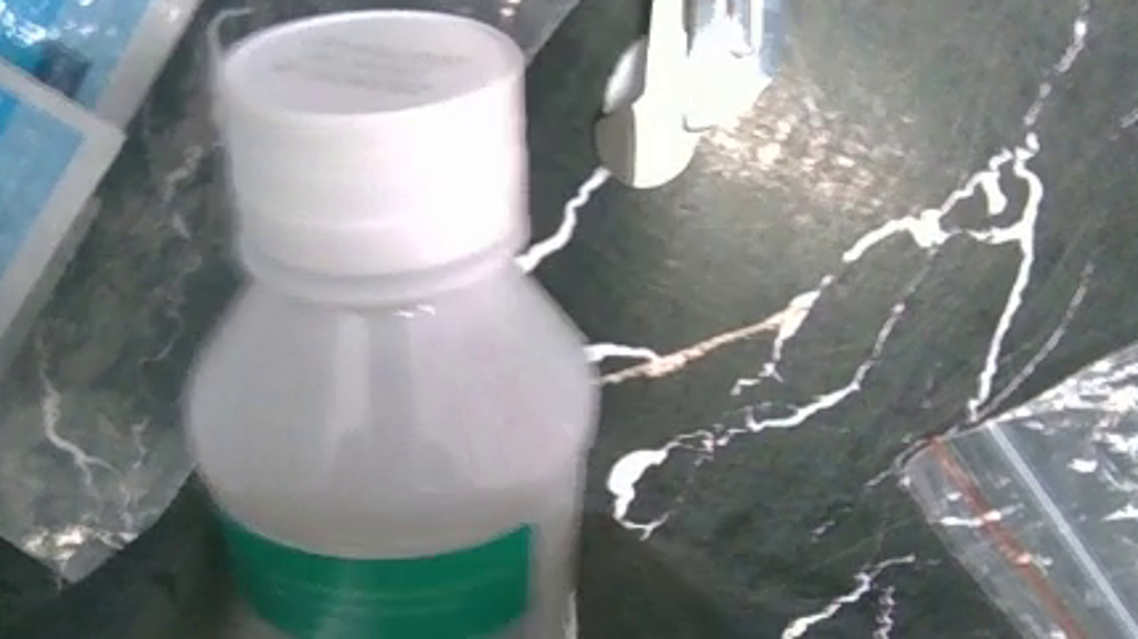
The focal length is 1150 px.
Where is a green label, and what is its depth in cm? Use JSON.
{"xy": [399, 603], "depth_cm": 12.1}
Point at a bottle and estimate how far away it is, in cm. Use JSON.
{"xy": [391, 396], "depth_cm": 11.1}
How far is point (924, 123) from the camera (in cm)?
13.5
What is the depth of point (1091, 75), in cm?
13.0
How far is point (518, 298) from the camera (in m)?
0.118
